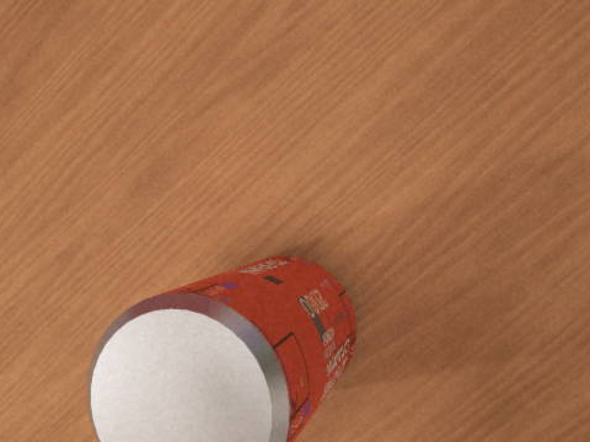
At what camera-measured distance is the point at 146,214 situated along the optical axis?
0.335m

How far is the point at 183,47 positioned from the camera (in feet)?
1.068

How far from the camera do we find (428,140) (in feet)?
0.980

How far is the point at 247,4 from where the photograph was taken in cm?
31.6

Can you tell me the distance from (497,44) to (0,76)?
9.65 inches

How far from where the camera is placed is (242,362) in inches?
7.69

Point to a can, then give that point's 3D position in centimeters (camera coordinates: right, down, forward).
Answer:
(224,357), at (-2.0, 3.9, 19.7)

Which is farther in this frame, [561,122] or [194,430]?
[561,122]

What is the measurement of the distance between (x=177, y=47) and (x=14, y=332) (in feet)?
0.563

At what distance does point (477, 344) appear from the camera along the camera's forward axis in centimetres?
29.8

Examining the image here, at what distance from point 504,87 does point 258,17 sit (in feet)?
0.373

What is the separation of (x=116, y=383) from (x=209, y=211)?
5.20 inches

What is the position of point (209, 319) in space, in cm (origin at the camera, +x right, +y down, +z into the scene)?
(-2.5, 2.8, 19.7)

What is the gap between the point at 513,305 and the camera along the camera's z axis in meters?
0.293

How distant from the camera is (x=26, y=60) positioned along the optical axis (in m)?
0.348

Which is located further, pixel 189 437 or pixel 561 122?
pixel 561 122

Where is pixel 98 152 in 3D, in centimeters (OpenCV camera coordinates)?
(-9.8, -3.4, 34.0)
